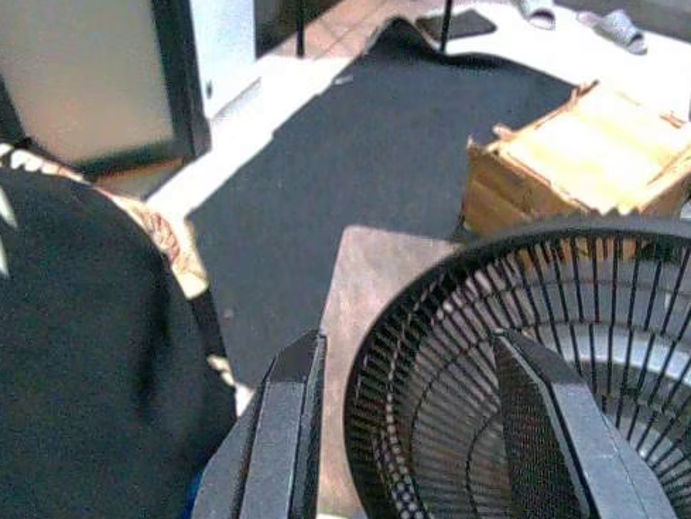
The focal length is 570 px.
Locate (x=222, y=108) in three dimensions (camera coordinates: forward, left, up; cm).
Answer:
(117.5, 24.9, 30.7)

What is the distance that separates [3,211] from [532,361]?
17.0 centimetres

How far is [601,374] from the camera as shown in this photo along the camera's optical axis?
297mm

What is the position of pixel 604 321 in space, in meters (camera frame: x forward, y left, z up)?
(0.289, -0.132, -0.032)

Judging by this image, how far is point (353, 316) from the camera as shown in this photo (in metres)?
0.947

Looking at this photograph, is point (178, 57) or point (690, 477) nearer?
point (690, 477)

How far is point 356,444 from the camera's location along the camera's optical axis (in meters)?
0.387

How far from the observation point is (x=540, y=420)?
8.7 centimetres

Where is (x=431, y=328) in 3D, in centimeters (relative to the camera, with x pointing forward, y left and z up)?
(34.6, -5.2, -4.2)

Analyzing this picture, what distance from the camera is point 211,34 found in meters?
1.069

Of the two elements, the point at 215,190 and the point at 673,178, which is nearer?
the point at 673,178

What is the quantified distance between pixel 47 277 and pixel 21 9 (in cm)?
87.7

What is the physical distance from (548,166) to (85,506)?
90.1cm

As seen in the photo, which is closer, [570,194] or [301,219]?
[570,194]

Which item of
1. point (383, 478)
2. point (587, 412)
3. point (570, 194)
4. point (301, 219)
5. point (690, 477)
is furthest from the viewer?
point (301, 219)

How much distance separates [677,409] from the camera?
0.284m

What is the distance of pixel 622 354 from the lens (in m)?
0.288

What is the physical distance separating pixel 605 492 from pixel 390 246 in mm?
982

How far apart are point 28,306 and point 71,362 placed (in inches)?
0.84

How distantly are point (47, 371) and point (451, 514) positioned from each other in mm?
309

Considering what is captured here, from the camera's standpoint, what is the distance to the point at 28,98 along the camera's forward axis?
951 mm

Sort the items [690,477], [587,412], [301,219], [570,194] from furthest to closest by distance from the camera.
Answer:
[301,219], [570,194], [690,477], [587,412]

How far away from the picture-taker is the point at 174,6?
97.2 cm
